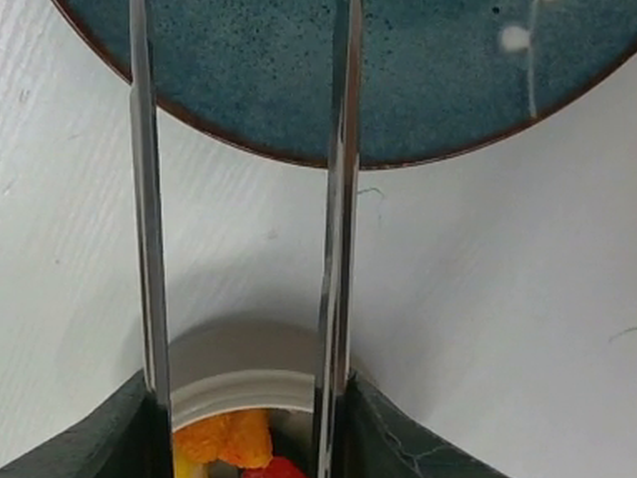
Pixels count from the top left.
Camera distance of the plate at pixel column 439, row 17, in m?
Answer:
0.210 m
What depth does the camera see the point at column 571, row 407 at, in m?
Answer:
0.306 m
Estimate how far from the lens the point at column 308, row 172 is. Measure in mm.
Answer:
238 mm
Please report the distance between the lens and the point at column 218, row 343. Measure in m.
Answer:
0.256 m
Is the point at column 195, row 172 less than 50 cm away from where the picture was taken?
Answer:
Yes
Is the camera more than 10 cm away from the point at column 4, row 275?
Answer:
Yes
